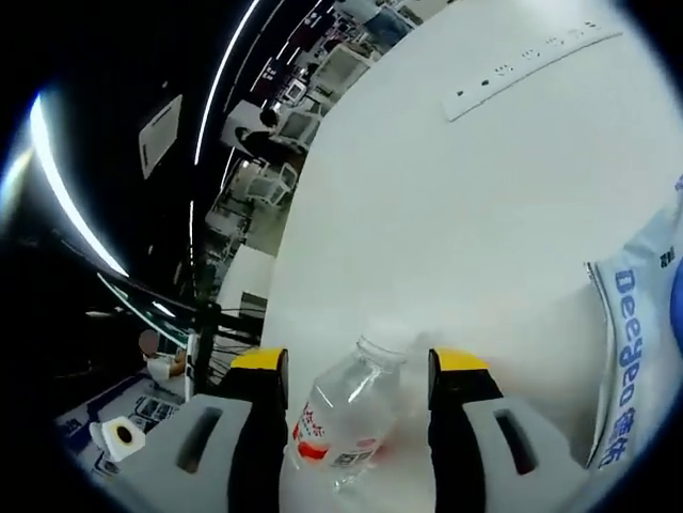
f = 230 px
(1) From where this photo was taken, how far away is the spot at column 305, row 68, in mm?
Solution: 2352 millimeters.
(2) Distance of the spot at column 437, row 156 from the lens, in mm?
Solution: 187 millimeters.
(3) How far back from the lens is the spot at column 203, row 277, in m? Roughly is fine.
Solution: 4.17 meters.
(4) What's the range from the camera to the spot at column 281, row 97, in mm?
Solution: 2702 millimeters.
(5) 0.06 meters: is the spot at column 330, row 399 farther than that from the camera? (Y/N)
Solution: Y.
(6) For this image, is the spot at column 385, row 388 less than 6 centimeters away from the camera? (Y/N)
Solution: N.
